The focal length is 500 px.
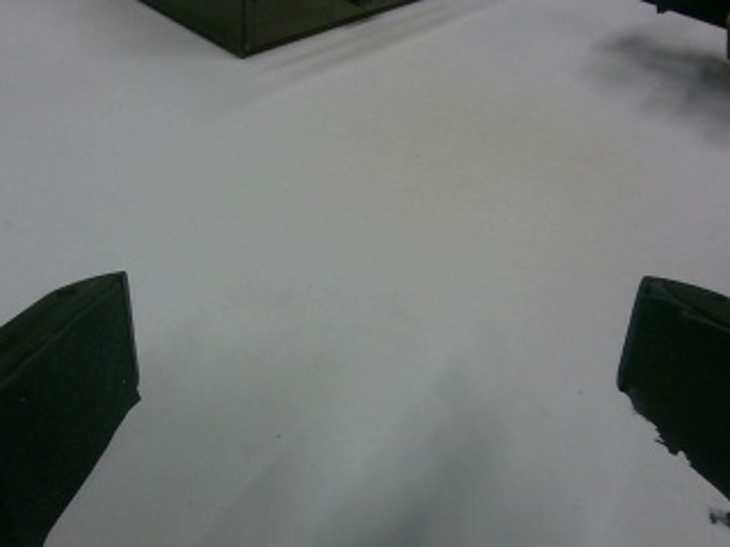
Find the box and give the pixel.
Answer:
(270, 21)

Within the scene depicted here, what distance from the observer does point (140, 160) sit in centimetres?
21.0

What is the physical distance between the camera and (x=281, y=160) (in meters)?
0.229

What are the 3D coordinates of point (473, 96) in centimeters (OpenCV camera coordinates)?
(6.6, -10.8, 30.9)

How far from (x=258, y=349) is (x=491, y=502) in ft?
0.268

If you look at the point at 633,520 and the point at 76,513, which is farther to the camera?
the point at 633,520

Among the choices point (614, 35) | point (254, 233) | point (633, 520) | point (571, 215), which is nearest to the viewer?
point (633, 520)

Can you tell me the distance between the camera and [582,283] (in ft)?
0.690

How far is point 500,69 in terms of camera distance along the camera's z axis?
344 mm

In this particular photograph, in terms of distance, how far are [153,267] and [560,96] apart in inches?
11.02

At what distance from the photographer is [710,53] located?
0.444 metres

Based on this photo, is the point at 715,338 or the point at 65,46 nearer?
the point at 715,338

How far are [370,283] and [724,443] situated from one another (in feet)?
0.411

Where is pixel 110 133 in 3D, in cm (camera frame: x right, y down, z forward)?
(-11.7, -6.5, 21.9)

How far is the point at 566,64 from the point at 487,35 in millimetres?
63

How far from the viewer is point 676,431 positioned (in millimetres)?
82

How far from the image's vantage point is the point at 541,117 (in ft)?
1.003

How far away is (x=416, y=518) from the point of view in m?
0.133
